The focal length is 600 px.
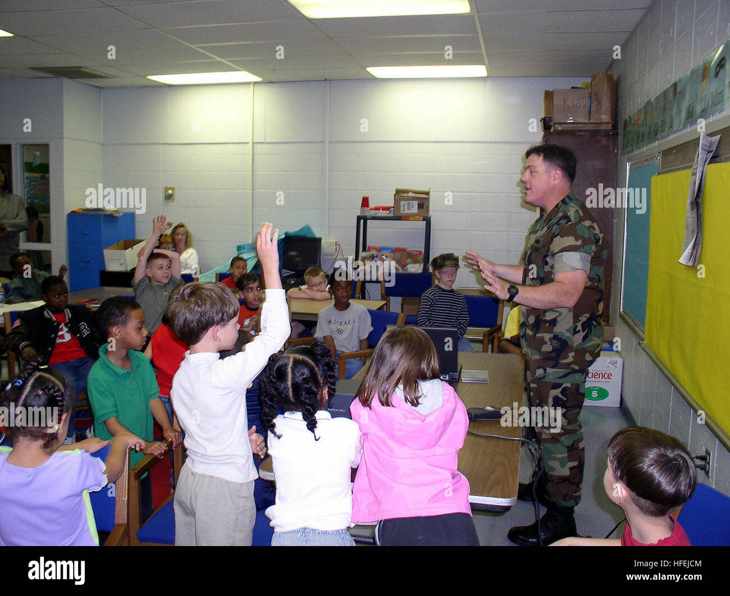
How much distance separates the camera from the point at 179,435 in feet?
7.24

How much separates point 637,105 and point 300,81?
4358 millimetres

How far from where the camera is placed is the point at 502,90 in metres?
7.02

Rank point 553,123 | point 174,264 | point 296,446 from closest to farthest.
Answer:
point 296,446 < point 174,264 < point 553,123

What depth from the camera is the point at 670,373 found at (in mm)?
3031

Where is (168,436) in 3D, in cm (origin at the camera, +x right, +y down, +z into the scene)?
(-73, 51, 222)

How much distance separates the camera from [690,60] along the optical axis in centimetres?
309

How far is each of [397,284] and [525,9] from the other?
3.07m

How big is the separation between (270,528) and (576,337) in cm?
147

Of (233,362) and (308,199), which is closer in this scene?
(233,362)

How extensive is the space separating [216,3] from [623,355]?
4144 millimetres

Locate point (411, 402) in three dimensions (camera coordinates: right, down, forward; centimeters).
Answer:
(13, 30, 171)

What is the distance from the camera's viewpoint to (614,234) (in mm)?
5277

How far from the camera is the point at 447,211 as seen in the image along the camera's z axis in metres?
7.34

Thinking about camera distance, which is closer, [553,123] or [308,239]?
[553,123]

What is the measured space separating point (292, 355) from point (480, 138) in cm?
599

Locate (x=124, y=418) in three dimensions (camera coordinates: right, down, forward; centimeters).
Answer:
(-100, 50, 251)

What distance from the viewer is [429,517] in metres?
1.65

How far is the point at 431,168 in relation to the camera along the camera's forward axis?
7.32m

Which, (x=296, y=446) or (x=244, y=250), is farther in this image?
(x=244, y=250)

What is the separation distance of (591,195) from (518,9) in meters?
1.78

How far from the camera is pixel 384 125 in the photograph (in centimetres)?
739

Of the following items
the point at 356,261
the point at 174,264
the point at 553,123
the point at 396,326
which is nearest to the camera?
the point at 396,326
